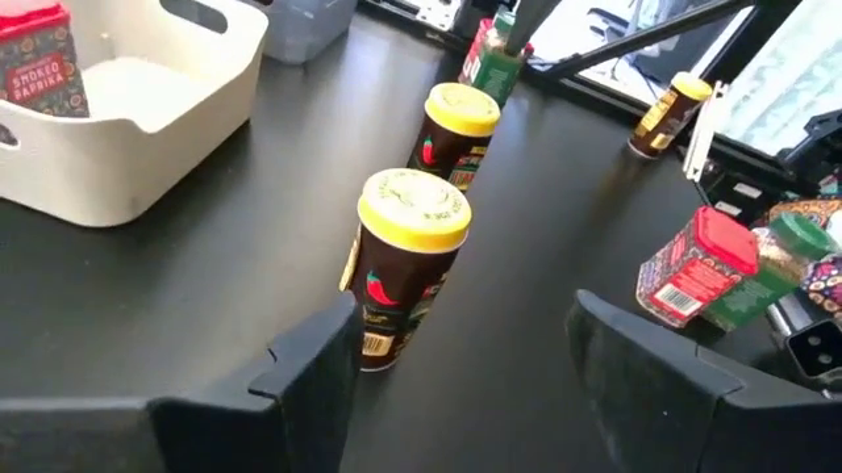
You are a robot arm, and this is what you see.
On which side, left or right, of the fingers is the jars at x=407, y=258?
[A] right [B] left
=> B
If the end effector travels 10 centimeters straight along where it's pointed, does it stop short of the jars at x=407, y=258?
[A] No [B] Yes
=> A
